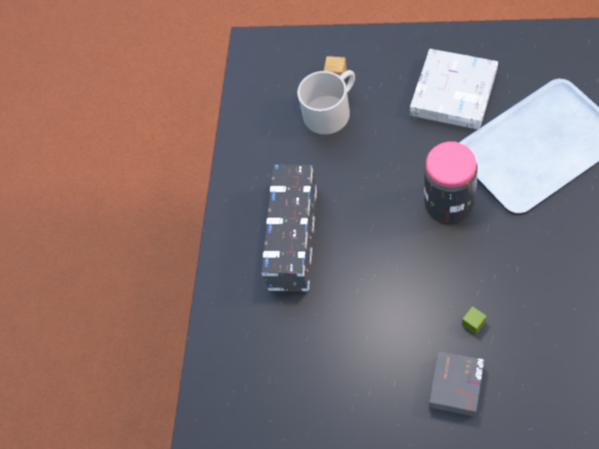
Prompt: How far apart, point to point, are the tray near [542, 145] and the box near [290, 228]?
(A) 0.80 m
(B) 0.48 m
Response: B

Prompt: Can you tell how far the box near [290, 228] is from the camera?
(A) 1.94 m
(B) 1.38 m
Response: B

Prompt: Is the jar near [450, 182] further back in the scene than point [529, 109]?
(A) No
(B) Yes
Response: A

